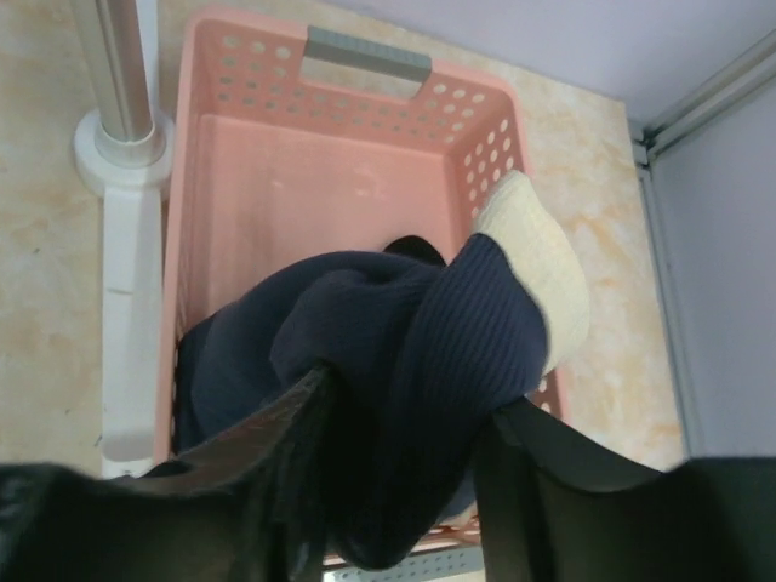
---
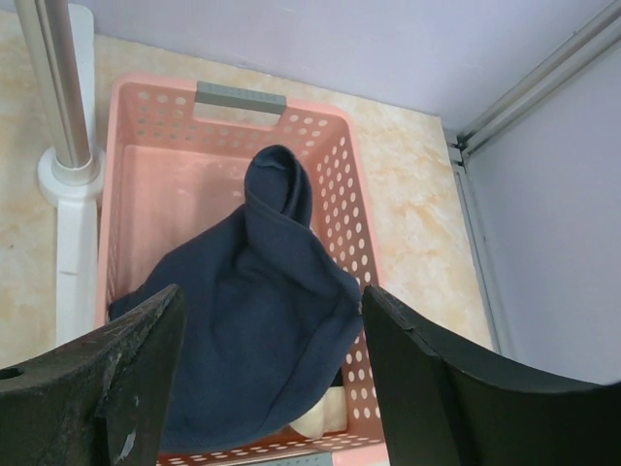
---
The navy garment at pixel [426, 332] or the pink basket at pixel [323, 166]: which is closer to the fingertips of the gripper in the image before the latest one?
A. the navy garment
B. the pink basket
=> A.
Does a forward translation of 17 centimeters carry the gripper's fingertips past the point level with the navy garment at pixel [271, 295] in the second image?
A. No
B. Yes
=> B.
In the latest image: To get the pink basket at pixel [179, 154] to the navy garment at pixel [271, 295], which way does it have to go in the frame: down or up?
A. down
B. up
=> A.
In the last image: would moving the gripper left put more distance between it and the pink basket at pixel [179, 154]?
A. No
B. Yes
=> A.
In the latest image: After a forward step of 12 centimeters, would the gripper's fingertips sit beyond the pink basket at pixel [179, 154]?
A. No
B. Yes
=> A.
